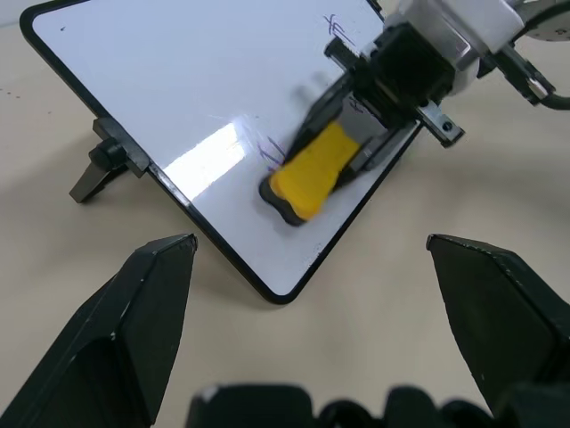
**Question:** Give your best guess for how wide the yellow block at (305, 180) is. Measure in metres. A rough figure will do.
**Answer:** Around 0.03 meters, I'd say.

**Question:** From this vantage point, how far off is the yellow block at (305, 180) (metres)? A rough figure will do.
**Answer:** The camera is 0.20 meters from the yellow block at (305, 180).

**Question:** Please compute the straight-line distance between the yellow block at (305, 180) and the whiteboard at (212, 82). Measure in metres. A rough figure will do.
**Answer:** Somewhere around 0.08 meters.

